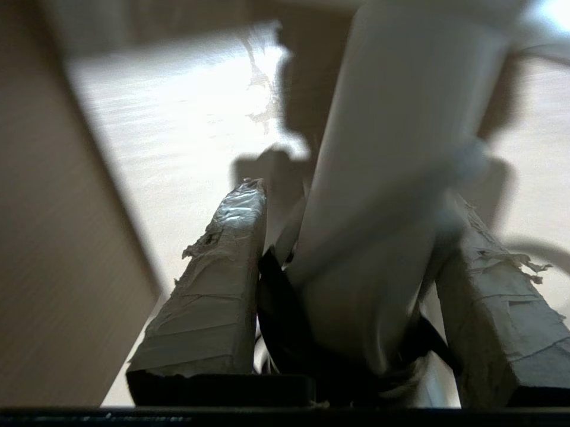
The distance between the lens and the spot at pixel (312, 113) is 6.0 inches.
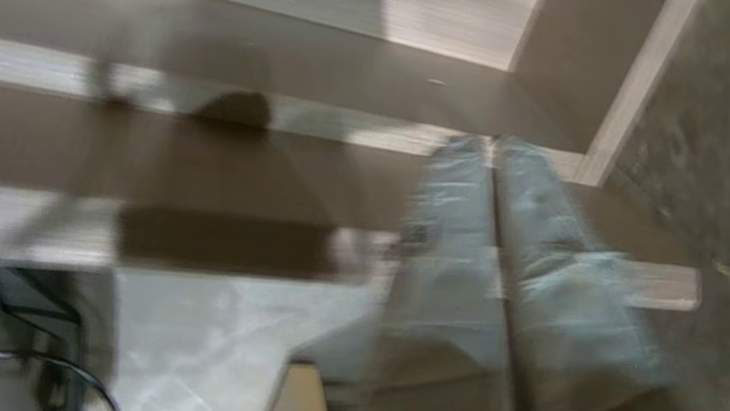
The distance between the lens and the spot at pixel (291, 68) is 13.0 inches.
